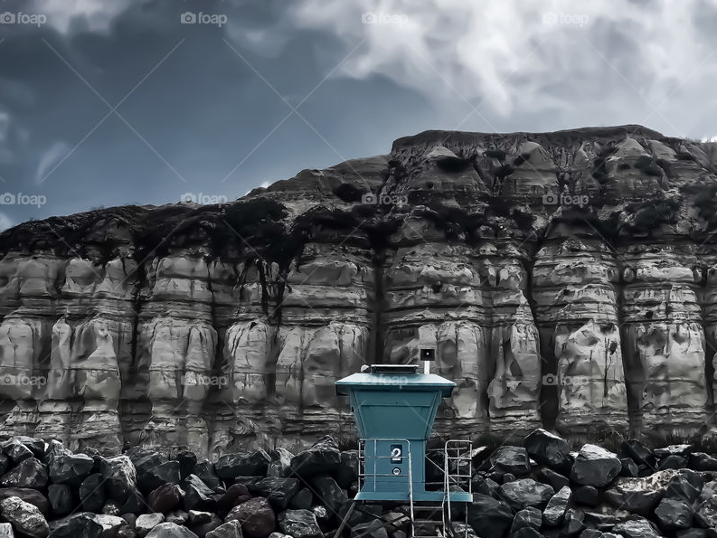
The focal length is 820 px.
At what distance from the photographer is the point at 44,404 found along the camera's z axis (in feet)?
100

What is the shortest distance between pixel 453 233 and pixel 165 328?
11.9 meters

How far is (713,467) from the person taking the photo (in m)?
23.2

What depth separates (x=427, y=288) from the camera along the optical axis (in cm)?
3159

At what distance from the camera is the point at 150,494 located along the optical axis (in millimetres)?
20245

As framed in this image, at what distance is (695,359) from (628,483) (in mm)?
9307

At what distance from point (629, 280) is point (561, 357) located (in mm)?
4434

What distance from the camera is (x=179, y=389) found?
102ft

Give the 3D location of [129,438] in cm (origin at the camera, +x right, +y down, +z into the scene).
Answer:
(-849, 631, 3081)

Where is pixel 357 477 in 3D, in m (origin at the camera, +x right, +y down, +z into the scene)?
(-0.02, 5.28, 20.94)

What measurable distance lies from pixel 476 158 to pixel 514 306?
9577mm

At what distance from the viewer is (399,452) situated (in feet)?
63.9

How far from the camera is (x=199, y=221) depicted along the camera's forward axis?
34.1m

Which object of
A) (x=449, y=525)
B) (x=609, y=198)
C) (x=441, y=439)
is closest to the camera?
(x=449, y=525)

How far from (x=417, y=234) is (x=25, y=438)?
641 inches

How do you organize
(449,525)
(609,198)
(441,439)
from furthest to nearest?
(609,198)
(441,439)
(449,525)

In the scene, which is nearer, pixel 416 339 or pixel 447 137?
pixel 416 339

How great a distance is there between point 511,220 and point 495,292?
3688mm

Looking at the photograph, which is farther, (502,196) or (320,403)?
(502,196)

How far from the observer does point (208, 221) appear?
3423cm

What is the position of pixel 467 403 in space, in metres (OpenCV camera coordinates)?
(3.97, 4.89, 29.95)

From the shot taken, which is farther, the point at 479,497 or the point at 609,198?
the point at 609,198

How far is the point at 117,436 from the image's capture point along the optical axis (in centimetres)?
3041
